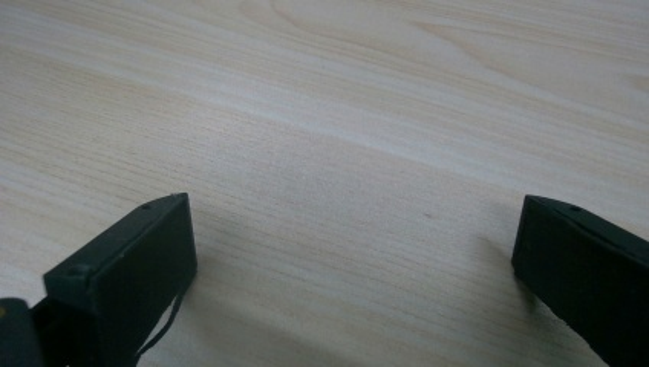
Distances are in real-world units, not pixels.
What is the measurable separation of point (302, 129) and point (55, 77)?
102mm

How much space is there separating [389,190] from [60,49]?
0.147 m

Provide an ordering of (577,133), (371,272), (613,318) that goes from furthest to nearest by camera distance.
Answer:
(577,133), (371,272), (613,318)

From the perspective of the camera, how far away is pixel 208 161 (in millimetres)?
113

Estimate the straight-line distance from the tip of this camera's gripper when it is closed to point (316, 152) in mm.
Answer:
21

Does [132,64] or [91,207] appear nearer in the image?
[91,207]

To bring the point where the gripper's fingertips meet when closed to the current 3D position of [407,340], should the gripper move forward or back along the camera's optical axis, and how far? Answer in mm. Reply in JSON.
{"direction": "back", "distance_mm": 24}

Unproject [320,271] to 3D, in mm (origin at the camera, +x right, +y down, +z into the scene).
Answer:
(-1, 26, 96)

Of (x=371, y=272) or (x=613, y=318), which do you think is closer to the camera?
(x=613, y=318)

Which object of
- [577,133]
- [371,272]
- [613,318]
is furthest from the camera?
[577,133]

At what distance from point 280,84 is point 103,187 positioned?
7.1cm

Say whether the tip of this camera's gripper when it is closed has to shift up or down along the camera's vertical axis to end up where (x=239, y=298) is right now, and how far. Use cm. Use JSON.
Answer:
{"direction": "down", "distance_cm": 2.6}

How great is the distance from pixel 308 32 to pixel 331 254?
9.7 centimetres

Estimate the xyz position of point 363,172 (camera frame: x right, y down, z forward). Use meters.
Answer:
(0.013, -0.004, 0.111)

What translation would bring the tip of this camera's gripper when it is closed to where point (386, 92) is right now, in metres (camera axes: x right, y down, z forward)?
(0.015, -0.041, 0.015)

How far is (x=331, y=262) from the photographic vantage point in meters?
0.097

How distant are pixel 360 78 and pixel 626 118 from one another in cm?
9.9

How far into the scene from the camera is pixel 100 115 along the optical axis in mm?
122

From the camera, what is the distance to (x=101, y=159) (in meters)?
0.114

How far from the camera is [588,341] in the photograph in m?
0.066

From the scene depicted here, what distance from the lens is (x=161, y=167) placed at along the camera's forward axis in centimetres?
11.2

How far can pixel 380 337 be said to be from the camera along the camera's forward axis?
0.088m

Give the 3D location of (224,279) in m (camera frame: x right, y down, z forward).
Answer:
(-0.029, 0.028, 0.095)

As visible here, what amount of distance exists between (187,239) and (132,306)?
0.020 m

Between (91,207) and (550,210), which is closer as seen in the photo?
(550,210)

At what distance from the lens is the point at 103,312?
0.055m

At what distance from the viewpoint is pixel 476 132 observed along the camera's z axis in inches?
4.68
